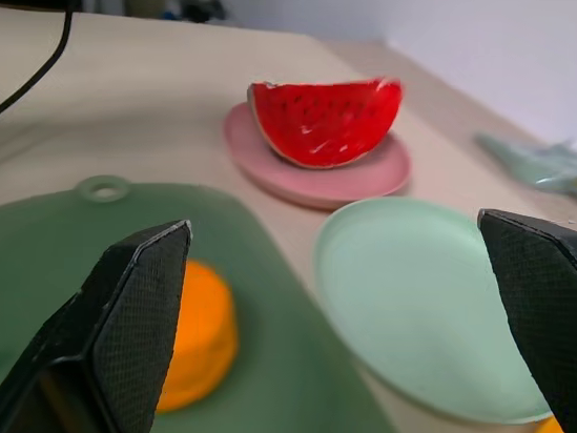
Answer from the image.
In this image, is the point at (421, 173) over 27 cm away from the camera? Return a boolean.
True
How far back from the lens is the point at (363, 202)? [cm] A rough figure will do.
36 cm
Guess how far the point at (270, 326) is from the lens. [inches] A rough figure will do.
10 in
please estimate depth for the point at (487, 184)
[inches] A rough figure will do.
18 in
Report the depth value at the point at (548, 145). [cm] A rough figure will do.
54 cm
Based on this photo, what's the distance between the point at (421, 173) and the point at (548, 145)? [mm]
239 mm
